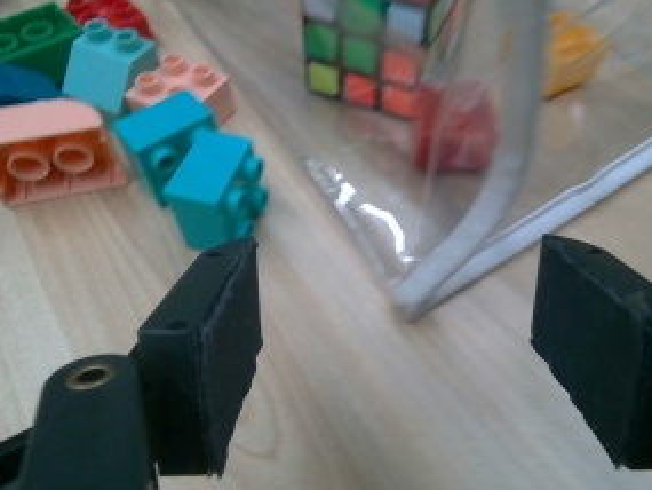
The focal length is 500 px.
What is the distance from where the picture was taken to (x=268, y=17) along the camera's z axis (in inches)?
10.92

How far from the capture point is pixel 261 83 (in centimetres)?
24.4

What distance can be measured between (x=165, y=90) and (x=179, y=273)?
7.9 cm

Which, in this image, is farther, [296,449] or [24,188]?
[24,188]

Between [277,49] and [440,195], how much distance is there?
124 mm

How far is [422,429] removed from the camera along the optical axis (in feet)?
0.493

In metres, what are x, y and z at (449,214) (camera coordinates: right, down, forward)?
(0.050, -0.012, 0.196)

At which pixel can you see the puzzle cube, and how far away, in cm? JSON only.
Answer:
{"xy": [376, 30], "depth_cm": 19.8}

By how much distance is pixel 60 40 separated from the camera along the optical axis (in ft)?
0.741

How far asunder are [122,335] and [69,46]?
0.142m

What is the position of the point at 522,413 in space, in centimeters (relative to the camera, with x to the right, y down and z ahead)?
(6.1, 5.2, 15.2)

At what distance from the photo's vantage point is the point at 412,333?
0.552 feet

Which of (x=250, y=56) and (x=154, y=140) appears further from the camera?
(x=250, y=56)

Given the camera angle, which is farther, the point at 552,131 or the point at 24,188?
the point at 552,131

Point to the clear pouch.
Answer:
[467,253]

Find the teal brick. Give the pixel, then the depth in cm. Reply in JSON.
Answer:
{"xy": [213, 188], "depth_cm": 16.4}

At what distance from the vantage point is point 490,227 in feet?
0.488

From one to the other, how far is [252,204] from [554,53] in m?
0.157

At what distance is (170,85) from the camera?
0.208 meters

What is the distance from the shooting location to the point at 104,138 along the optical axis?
0.615 feet
